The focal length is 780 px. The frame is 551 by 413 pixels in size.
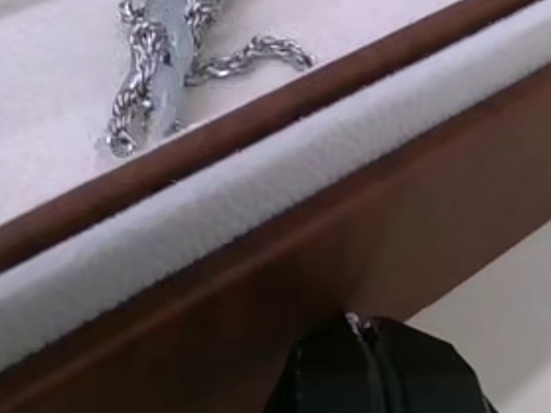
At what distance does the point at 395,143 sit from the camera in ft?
0.255

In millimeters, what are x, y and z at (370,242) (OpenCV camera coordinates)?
(10, 4, 84)

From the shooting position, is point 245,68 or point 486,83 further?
point 245,68

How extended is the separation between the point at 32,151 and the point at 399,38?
0.194ft

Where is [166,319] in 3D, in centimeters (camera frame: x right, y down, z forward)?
(-0.9, 1.0, 6.8)

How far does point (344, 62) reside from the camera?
74mm

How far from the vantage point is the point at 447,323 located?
0.123 m

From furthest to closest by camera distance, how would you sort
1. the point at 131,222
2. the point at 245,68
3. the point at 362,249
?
the point at 245,68, the point at 362,249, the point at 131,222

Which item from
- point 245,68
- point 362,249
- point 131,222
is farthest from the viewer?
point 245,68

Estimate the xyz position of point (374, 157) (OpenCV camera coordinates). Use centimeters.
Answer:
(1.0, -0.5, 7.7)

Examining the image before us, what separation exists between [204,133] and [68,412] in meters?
0.027

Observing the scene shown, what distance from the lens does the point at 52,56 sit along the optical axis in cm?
12.2

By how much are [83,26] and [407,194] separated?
6.8 cm

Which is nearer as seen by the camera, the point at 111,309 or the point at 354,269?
the point at 111,309

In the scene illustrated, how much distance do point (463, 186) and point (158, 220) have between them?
0.140ft

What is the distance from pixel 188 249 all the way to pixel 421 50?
30 mm

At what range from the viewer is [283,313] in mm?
82

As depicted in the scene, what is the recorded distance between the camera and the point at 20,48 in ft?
0.400

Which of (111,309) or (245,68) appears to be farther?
(245,68)

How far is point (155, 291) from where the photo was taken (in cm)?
6.8

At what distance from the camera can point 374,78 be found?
2.91 inches

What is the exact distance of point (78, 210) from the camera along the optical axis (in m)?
0.063
